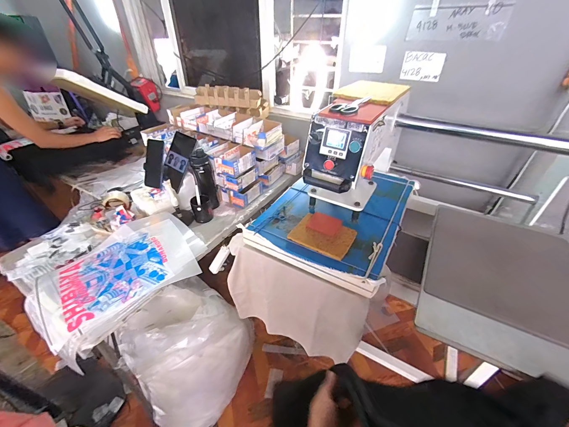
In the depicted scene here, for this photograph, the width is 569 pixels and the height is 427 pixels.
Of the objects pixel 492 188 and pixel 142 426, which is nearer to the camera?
pixel 492 188

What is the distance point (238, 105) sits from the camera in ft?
4.626

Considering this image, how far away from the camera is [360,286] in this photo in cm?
66.0

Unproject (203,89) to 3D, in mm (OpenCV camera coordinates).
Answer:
(-439, -671, 1406)

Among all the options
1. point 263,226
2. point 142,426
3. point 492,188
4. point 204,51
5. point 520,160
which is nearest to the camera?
point 263,226

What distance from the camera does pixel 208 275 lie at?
3.987 ft

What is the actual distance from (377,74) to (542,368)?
1195 millimetres

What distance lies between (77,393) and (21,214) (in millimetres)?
1077

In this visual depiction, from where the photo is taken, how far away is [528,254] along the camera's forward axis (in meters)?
0.794

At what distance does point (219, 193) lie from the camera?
1.262 metres

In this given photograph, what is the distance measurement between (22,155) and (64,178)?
222mm

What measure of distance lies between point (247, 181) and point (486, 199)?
104.8 cm

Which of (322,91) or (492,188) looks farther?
(322,91)

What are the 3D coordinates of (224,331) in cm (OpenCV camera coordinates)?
(-25.3, 50.0, 109.6)

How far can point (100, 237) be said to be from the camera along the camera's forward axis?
1.079 metres

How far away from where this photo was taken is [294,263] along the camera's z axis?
2.474ft

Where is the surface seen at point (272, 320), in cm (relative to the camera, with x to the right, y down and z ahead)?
(-4.8, 41.5, 100.2)

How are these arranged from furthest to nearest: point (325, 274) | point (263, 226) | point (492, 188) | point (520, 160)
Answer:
1. point (492, 188)
2. point (520, 160)
3. point (263, 226)
4. point (325, 274)

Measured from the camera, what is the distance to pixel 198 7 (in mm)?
1797

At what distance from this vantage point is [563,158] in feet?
2.569

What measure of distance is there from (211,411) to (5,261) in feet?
3.356

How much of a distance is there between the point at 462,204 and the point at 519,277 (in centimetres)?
51.0

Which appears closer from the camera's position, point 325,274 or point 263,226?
point 325,274
